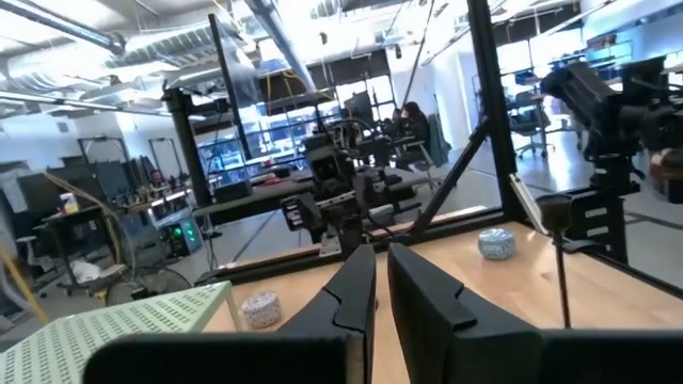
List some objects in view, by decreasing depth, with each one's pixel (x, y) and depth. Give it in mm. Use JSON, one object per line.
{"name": "black monitor", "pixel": [114, 181], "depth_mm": 4341}
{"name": "black office chair", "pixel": [529, 124], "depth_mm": 4255}
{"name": "black monitor", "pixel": [84, 177], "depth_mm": 4041}
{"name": "black office chair", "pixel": [27, 226], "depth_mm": 3812}
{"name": "black monitor", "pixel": [41, 195], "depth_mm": 3758}
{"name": "white patterned round container", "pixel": [493, 243], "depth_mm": 595}
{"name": "white patterned round container", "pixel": [263, 309], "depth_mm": 549}
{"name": "green perforated metal box", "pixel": [60, 351], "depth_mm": 313}
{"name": "black funnel-shaped stand", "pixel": [556, 209], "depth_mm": 311}

